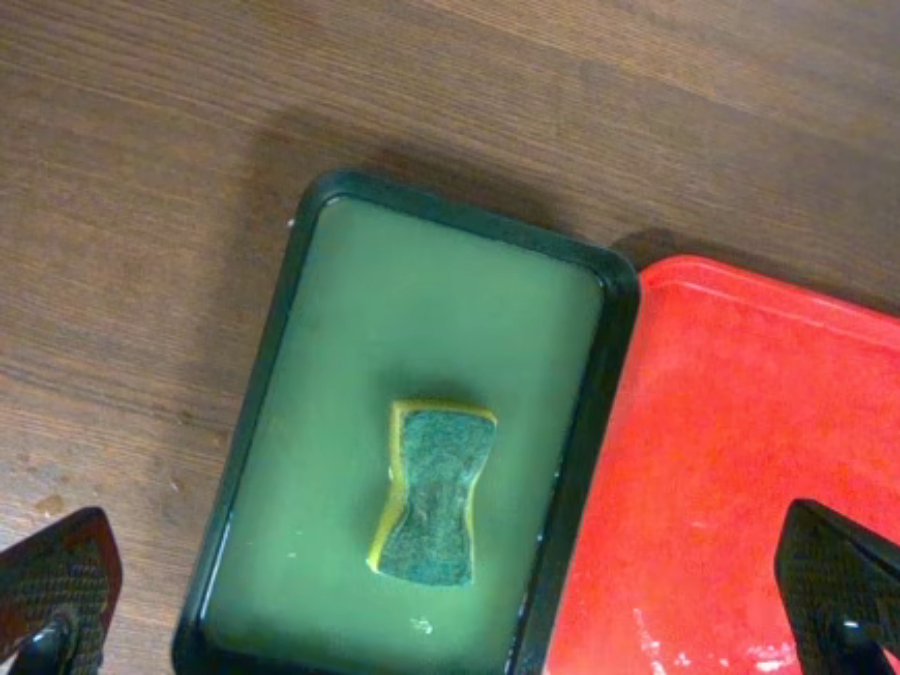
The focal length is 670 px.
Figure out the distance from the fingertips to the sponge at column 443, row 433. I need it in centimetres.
26.4 cm
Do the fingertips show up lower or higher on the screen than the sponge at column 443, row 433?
Lower
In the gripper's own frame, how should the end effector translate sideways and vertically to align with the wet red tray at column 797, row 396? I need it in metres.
Right by 0.218 m; down by 0.166 m
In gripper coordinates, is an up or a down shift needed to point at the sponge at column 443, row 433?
Down
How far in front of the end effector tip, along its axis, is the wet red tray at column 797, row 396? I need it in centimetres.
28.3 cm
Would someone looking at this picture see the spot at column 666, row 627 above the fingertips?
No
